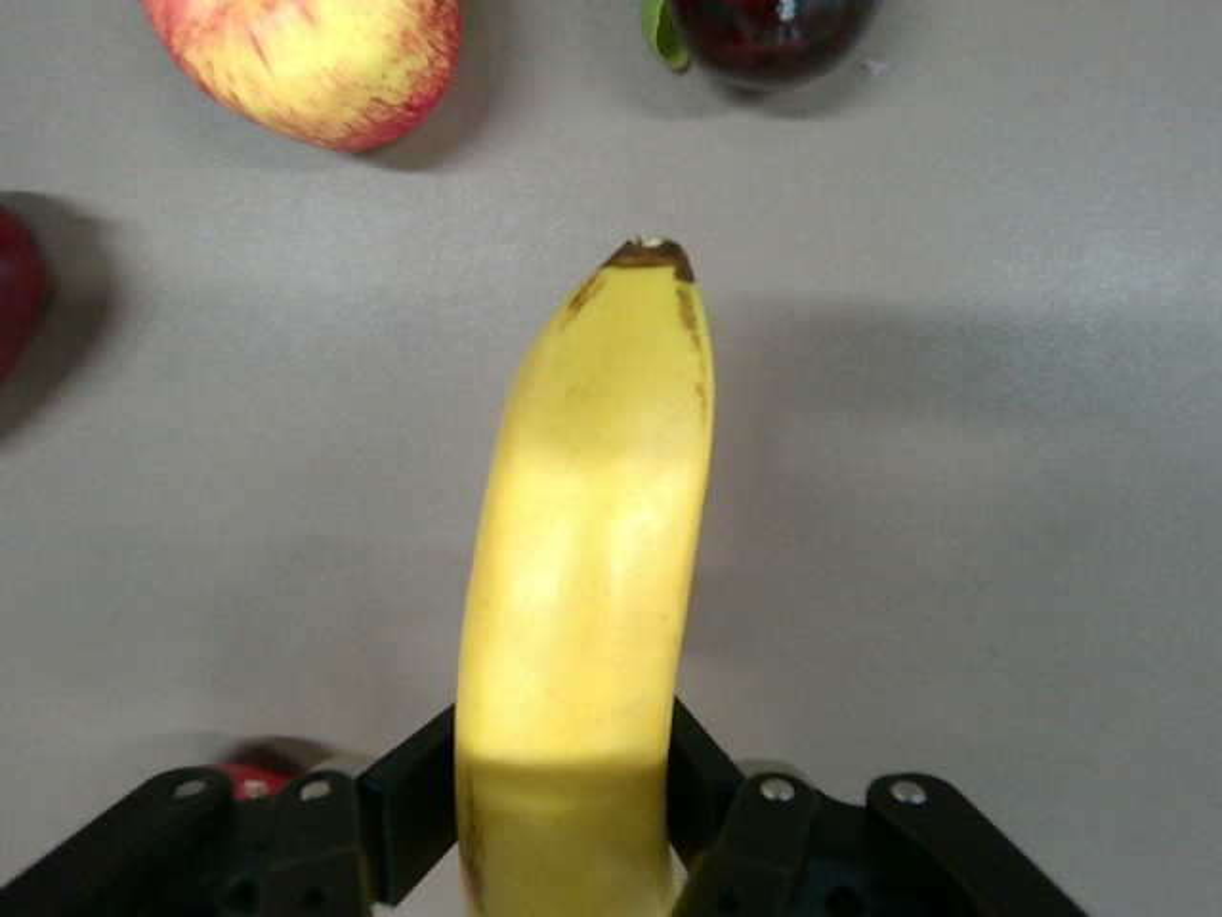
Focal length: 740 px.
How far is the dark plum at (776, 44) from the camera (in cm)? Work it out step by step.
Physical size ≈ 4.1 cm
Edge pixels: (686, 44), (854, 44)
Apparent size = 854 − 686 = 168 px
Depth = focal length × physical size ÷ apparent size = 740 × 4.1 ÷ 168 = 18.1 cm
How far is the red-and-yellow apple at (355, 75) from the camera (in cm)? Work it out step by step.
Physical size ≈ 6.3 cm
Edge pixels: (188, 75), (451, 75)
Apparent size = 451 − 188 = 263 px
Depth = focal length × physical size ÷ apparent size = 740 × 6.3 ÷ 263 = 17.7 cm
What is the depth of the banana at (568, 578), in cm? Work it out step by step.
Physical size ≈ 3.3 cm
Edge pixels: (472, 570), (687, 588)
Apparent size = √((687 − 472)² + (588 − 570)²) = 216 px
Depth = focal length × physical size ÷ apparent size = 740 × 3.3 ÷ 216 = 11.3 cm
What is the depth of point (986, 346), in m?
0.227
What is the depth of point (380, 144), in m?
0.207
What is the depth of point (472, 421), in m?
0.244
